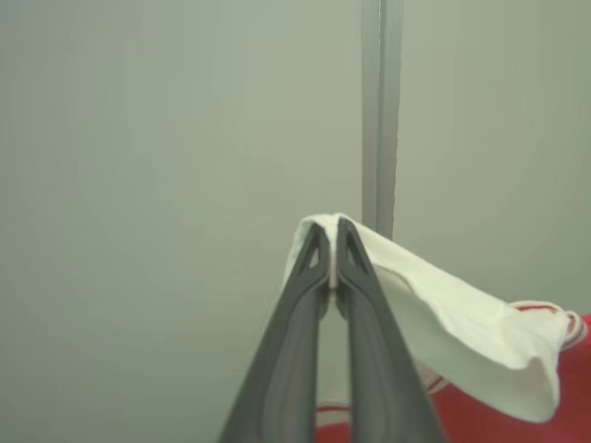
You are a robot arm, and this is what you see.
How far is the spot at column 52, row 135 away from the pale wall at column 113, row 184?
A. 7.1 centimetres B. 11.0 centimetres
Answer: B. 11.0 centimetres
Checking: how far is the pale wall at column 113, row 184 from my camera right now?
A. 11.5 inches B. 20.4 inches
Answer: B. 20.4 inches
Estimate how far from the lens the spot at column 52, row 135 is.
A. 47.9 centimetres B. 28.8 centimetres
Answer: A. 47.9 centimetres
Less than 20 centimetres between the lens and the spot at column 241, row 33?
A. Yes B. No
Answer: B. No
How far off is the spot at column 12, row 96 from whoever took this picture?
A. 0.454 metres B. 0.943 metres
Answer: A. 0.454 metres
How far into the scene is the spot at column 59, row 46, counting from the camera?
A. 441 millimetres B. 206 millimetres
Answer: A. 441 millimetres
